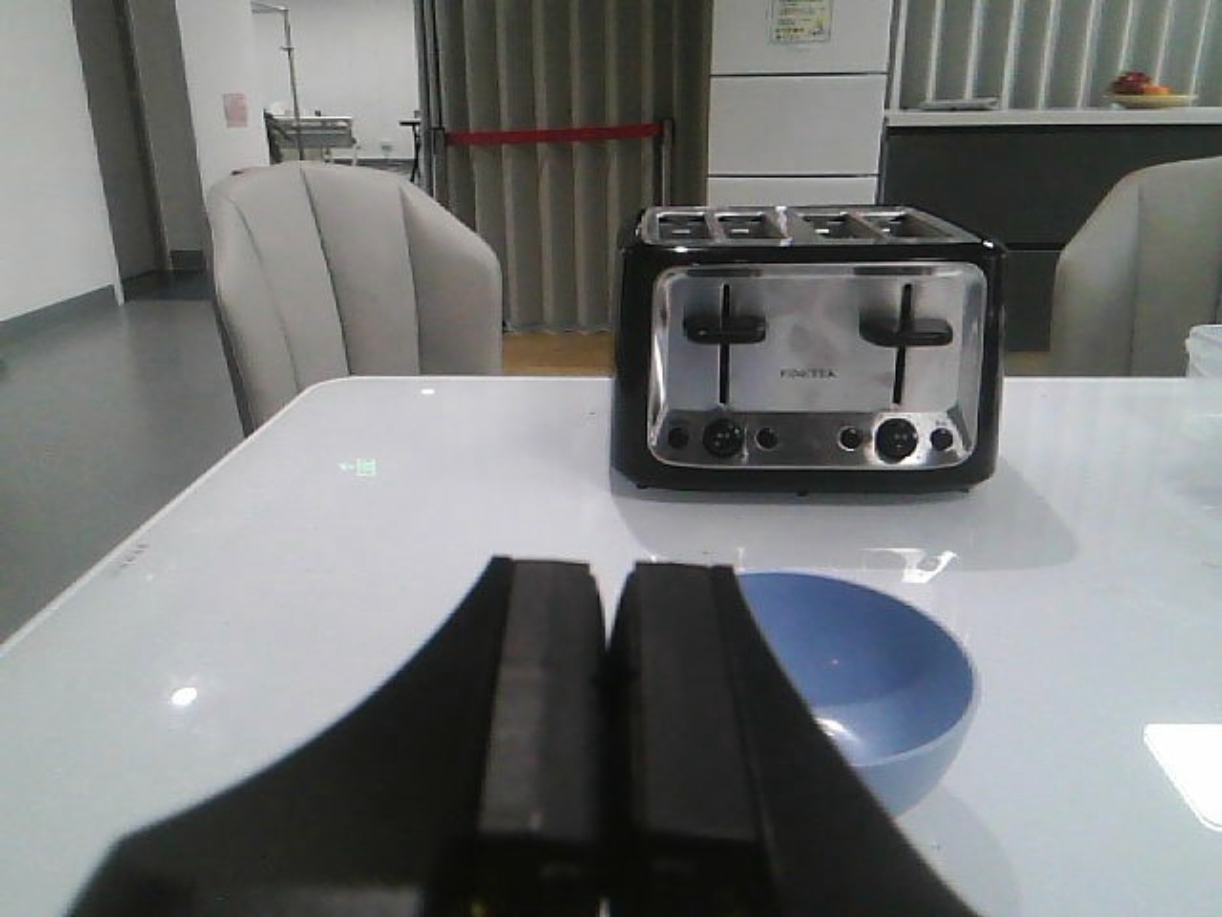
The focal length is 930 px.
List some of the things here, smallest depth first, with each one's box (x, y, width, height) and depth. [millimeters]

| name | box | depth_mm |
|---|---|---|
| blue bowl | [739, 573, 237, 241] | 402 |
| silver black toaster | [611, 206, 393, 285] | 614 |
| beige chair | [206, 162, 296, 270] | 1530 |
| beige chair | [1052, 157, 170, 219] | 1558 |

